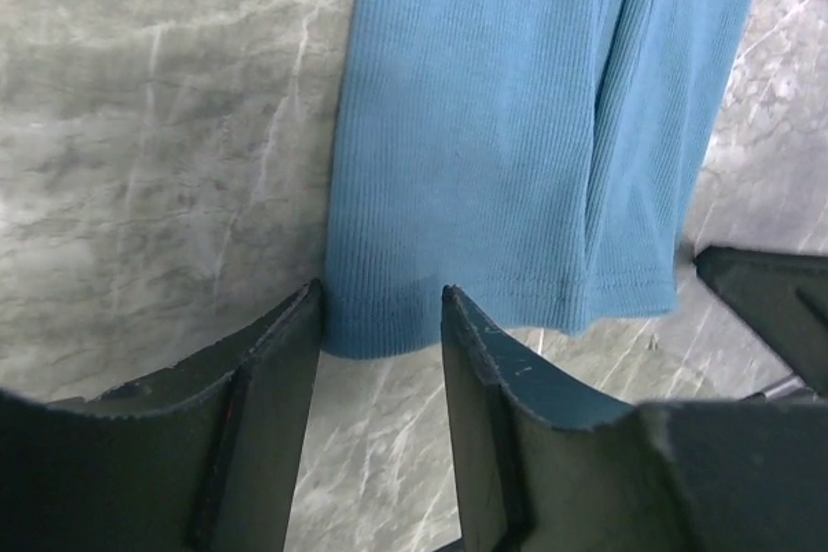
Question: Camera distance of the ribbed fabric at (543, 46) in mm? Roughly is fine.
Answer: 165 mm

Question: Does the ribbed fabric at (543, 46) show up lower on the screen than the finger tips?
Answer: no

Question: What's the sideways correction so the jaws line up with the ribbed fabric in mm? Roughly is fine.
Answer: right by 49 mm

